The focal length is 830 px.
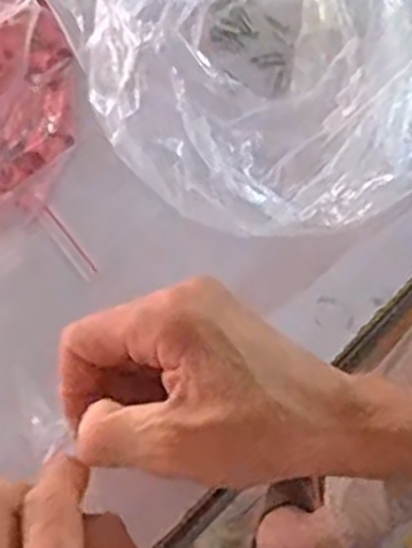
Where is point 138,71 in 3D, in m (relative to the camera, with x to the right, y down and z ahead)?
(-0.030, -0.092, 0.374)

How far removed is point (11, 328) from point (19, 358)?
1.6 centimetres

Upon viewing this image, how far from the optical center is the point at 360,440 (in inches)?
12.15

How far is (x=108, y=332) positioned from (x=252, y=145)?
0.151 m

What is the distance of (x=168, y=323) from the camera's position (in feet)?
1.023

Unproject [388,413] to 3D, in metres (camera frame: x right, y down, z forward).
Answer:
(0.069, 0.053, 0.312)

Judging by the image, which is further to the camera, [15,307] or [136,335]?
[15,307]

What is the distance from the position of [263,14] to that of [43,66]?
0.447 feet

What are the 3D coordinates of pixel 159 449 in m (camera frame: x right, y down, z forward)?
(-0.017, 0.063, 0.298)

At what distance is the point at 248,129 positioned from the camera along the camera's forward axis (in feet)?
1.449

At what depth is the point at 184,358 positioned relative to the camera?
31.0 centimetres

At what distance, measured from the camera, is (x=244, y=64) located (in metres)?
0.479

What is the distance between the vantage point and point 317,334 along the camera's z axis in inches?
15.91

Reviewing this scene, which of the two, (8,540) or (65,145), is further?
(65,145)

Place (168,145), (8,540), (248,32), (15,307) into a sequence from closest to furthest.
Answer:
(8,540) → (168,145) → (15,307) → (248,32)

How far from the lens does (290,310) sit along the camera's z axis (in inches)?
16.04

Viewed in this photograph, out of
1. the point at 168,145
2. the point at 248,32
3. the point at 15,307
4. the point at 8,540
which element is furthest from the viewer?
the point at 248,32

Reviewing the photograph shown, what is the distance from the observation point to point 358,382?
0.318 m

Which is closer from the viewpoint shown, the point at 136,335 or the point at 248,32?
the point at 136,335

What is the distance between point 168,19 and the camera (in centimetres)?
44.9

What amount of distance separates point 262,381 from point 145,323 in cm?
4.9

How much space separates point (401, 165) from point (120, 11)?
0.164 meters

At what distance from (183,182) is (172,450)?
136 mm
